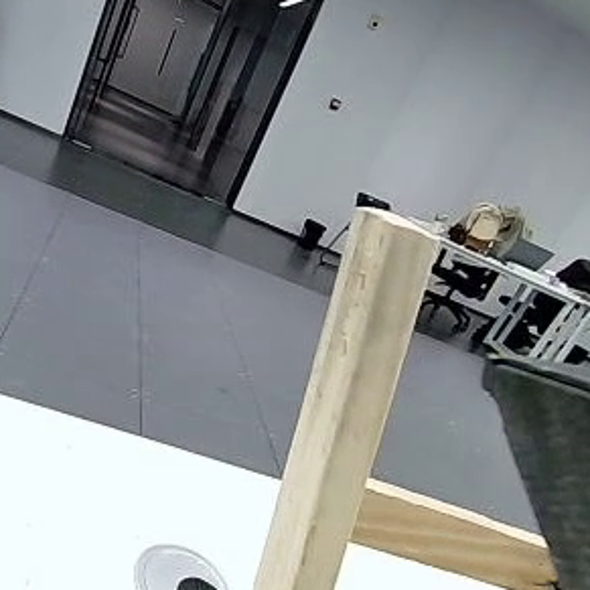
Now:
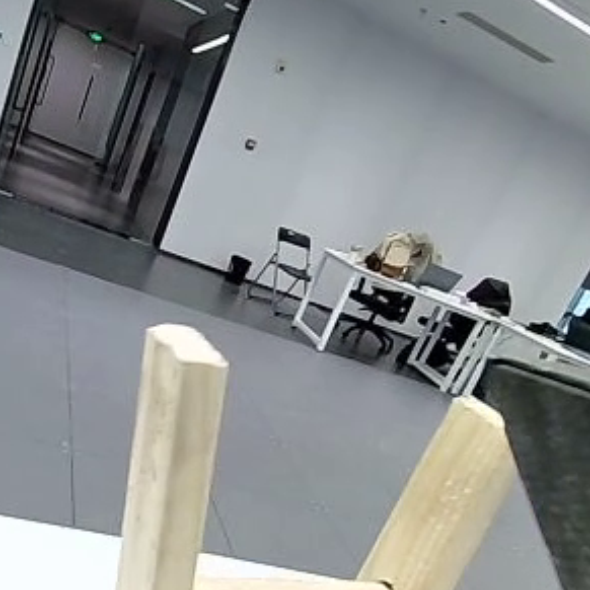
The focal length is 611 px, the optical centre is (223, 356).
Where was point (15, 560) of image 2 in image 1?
[122, 466]
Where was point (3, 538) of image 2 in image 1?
[109, 444]
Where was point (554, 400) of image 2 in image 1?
on the gripper
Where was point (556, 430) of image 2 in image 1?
on the gripper
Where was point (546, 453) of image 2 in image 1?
on the gripper
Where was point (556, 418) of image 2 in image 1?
on the gripper
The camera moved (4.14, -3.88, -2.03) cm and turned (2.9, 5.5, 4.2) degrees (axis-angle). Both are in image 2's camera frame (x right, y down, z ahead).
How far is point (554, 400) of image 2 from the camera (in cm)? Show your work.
Same point in image 1: it moves with the camera, so can't triangulate
Depth by eye ≈ 8.0 cm
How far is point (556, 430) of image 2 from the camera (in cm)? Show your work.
Same point in image 1: it moves with the camera, so can't triangulate
Depth by eye ≈ 8.0 cm
